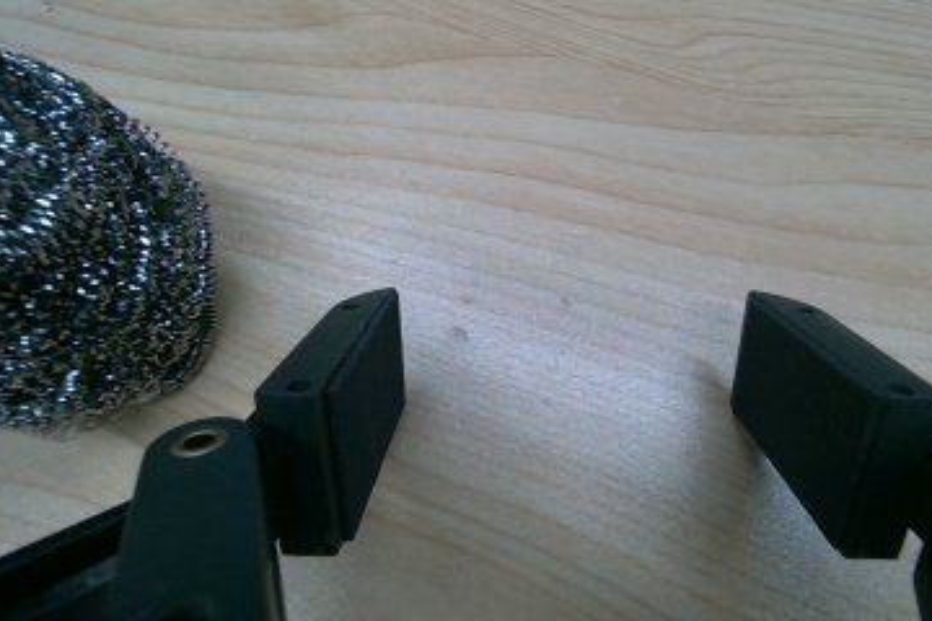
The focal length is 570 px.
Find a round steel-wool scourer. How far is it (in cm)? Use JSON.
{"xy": [97, 314], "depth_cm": 8.3}
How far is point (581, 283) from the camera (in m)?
0.120
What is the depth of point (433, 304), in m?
0.118
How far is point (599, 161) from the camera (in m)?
0.136
